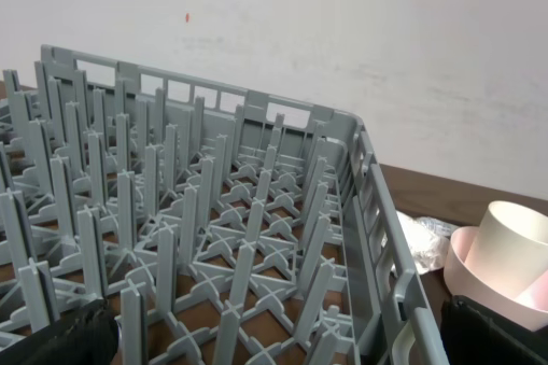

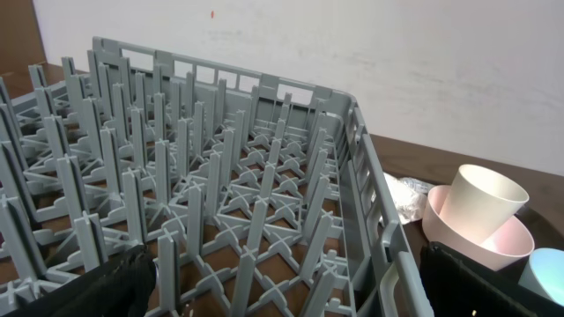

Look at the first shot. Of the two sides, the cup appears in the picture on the right.
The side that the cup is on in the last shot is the right.
